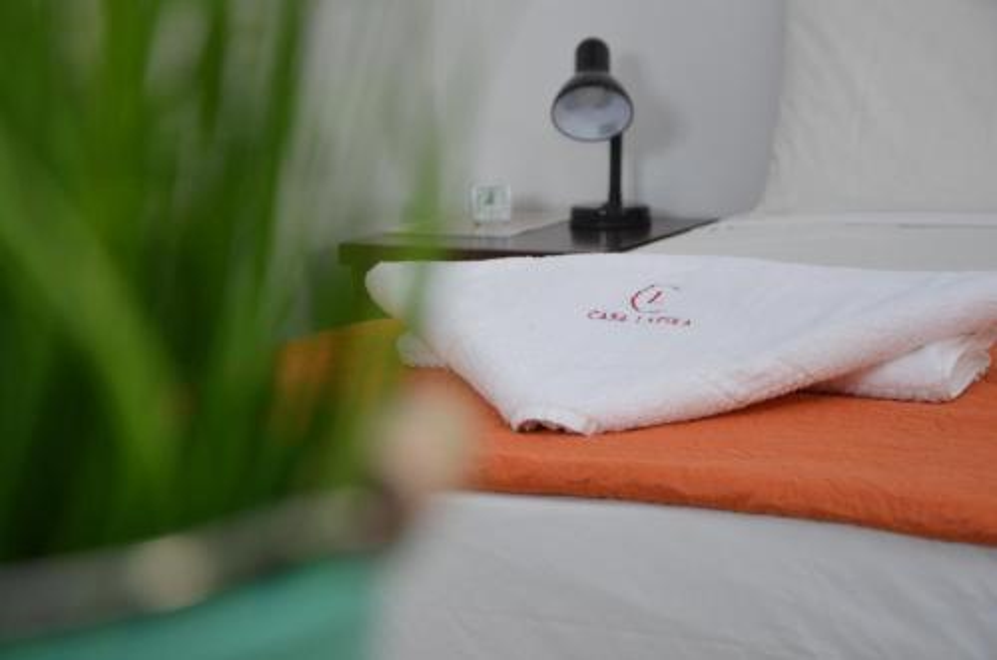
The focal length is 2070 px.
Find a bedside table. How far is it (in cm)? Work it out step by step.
Pixel: (503, 246)
Edge pixels: (339, 254), (714, 218)
Span in pixels = sqrt((714 - 339)^2 + (254 - 218)^2) = 377 px
Real span ≈ 60.1 cm
Distance from the camera = focal length * real span / span in pixels = 2070 * 60.1 / 377 = 330.0 cm
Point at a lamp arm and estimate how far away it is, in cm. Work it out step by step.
Pixel: (615, 172)
Edge pixels: (615, 208), (619, 134)
Span in pixels = sqrt((619 - 615)^2 + (208 - 134)^2) = 74 px
Real span ≈ 12.7 cm
Distance from the camera = focal length * real span / span in pixels = 2070 * 12.7 / 74 = 355.3 cm
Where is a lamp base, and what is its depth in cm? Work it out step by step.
Pixel: (609, 218)
Edge pixels: (571, 218), (649, 218)
Span in pixels = 649 - 571 = 78 px
Real span ≈ 13.3 cm
Distance from the camera = focal length * real span / span in pixels = 2070 * 13.3 / 78 = 353.0 cm
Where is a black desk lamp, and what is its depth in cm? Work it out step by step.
Pixel: (599, 124)
Edge pixels: (585, 40), (613, 228)
Span in pixels = sqrt((613 - 585)^2 + (228 - 40)^2) = 190 px
Real span ≈ 32.2 cm
Distance from the camera = focal length * real span / span in pixels = 2070 * 32.2 / 190 = 350.8 cm
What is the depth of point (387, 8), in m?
1.44
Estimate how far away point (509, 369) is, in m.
2.35
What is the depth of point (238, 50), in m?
1.44
